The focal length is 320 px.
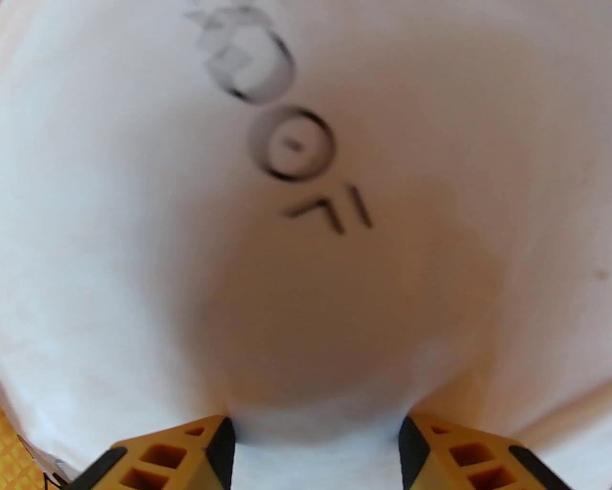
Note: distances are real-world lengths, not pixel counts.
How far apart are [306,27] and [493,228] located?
6.9 centimetres

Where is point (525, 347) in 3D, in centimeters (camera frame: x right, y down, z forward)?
(6.4, 2.9, 7.3)

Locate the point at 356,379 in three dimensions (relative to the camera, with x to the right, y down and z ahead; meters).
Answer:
(0.014, 0.038, 0.085)

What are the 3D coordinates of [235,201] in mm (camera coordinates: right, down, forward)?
(-18, -11, 81)

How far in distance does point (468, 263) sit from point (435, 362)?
0.029 meters

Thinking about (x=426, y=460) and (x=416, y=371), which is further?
(x=416, y=371)

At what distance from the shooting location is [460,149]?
6.8cm

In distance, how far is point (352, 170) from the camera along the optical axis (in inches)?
2.96

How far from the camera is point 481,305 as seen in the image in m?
0.074

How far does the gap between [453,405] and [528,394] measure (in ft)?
0.089

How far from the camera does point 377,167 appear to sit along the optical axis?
0.242 ft

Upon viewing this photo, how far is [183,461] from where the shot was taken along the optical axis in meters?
0.058

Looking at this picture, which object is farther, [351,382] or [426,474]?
[351,382]

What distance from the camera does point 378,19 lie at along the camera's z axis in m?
0.065

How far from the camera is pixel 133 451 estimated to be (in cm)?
5.9

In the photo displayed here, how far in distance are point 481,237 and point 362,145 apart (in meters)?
0.037

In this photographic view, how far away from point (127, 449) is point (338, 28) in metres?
0.121

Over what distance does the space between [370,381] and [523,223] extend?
0.060 m

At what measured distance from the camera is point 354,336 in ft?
0.273

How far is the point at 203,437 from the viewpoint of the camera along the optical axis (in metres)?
0.073

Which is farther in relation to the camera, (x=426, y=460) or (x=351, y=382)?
(x=351, y=382)
